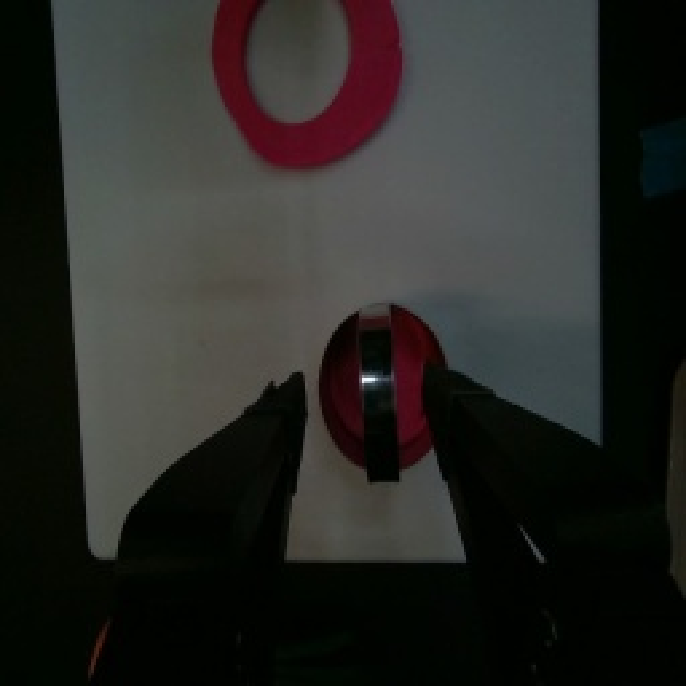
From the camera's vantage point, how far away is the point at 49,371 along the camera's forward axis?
0.697 ft

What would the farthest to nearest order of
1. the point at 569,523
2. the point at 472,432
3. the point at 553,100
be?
the point at 553,100, the point at 472,432, the point at 569,523

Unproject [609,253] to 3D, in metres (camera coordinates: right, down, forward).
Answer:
(0.118, -0.030, 0.181)

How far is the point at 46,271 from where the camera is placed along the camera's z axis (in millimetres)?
210

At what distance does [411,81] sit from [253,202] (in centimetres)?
8.3

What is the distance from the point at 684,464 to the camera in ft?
0.585

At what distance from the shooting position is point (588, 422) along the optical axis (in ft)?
0.609

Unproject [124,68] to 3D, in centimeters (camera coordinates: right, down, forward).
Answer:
(-10.4, -10.0, 20.0)

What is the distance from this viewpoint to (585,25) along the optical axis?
17.8 cm

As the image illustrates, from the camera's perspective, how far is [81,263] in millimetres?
207

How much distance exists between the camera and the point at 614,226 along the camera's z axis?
181 millimetres

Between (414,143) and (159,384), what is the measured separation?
0.488 ft

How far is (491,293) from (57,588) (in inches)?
9.69

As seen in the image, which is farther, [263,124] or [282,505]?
[263,124]

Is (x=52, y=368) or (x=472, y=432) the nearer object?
(x=472, y=432)

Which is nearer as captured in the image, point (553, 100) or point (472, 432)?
point (472, 432)

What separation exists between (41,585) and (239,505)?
212 mm

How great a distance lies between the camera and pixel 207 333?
0.664 feet

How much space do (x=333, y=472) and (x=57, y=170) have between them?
17.7 centimetres

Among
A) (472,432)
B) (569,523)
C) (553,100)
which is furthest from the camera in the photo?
(553,100)

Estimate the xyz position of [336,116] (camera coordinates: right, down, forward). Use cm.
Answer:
(-0.2, -7.7, 18.9)

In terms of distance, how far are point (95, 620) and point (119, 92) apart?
201mm

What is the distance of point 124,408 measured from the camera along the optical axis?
209 millimetres
